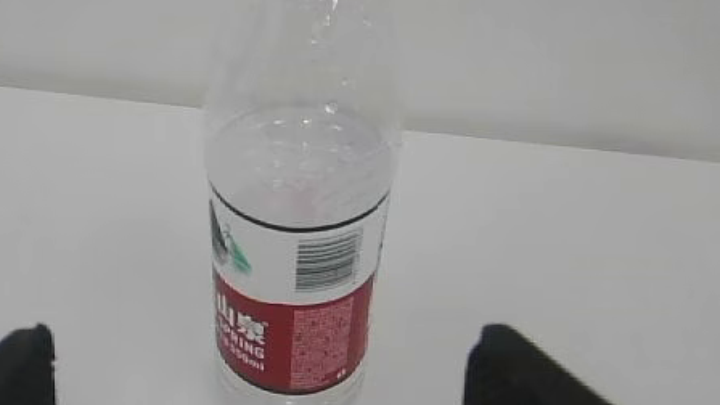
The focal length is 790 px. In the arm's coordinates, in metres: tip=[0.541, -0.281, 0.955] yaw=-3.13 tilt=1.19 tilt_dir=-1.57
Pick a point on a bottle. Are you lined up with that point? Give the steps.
Bottle: pixel (301, 237)
Going straight down, the gripper lands: below the picture
Offset right in the picture ≈ 0.018 m
Offset up in the picture ≈ 0.094 m
Picture right, in the arm's axes = (cos(yaw), sin(yaw)) = (cos(-3.13), sin(-3.13)) = (-1.000, -0.012)
Picture up, in the arm's axes = (-sin(yaw), cos(yaw)) = (0.012, -1.000)
Move = offset right · picture right + offset up · picture up = 0.018 · (-1.000, -0.012) + 0.094 · (0.012, -1.000) = (-0.017, -0.094) m
Target = tip + move = (0.541, -0.281) + (-0.017, -0.094) = (0.524, -0.375) m
Distance to move = √((-0.017)² + (-0.094)²) = 0.096 m
Lined up (within 0.02 m)? 0.096 ≥ 0.02, so no
